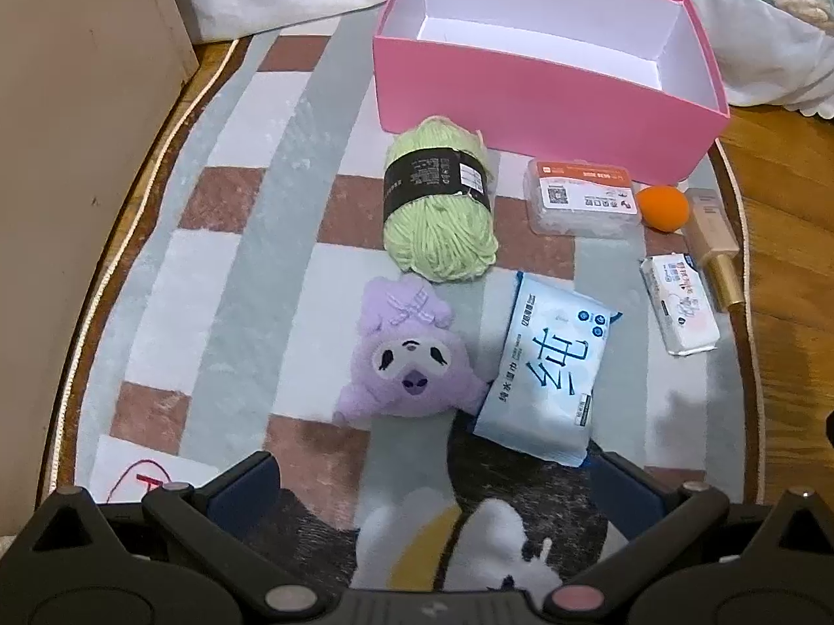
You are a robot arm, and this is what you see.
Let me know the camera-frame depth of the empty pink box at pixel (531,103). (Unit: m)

0.341 m

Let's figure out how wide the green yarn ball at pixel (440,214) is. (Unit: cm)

7.5 cm

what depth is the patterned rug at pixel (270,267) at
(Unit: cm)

35.9 cm

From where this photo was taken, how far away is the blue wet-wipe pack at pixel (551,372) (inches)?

12.6 in

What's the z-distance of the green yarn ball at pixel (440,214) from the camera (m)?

0.302 m

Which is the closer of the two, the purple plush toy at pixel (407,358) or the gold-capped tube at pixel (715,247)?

the purple plush toy

